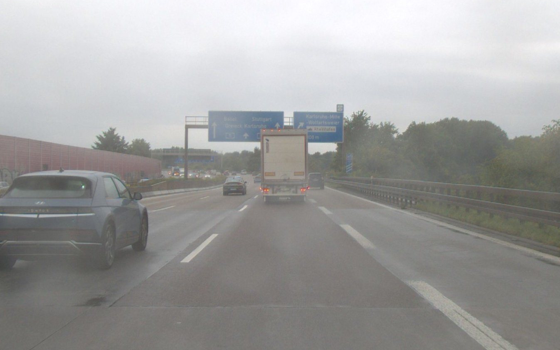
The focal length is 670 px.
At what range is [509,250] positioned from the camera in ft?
46.7

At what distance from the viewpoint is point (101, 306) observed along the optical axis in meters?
8.22

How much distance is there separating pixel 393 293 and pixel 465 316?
4.89ft

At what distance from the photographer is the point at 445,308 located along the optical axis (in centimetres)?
795

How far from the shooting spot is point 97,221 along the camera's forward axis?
10.4m

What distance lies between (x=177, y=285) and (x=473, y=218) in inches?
547

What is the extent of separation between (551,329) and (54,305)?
562 centimetres

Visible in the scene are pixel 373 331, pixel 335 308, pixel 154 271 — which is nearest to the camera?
pixel 373 331

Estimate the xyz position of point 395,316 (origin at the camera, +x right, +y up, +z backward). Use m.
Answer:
(1.29, -1.51, -7.46)

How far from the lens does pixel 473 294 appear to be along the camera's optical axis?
887 centimetres

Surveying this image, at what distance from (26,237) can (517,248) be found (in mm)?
10454

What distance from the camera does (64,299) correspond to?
8.54m

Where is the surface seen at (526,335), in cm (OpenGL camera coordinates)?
(246, -153, -668)

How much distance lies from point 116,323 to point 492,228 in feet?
45.9

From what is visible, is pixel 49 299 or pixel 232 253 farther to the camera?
pixel 232 253

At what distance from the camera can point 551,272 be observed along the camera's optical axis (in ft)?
36.2

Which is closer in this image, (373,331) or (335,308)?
(373,331)

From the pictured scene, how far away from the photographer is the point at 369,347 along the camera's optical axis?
20.4 ft

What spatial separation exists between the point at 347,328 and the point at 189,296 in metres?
2.75

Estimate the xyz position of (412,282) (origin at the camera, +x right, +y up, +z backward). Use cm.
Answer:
(196, -151, -989)

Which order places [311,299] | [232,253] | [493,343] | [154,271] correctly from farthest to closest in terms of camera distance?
[232,253] > [154,271] > [311,299] > [493,343]

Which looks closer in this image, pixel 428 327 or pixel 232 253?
pixel 428 327

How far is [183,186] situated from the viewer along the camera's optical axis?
263ft
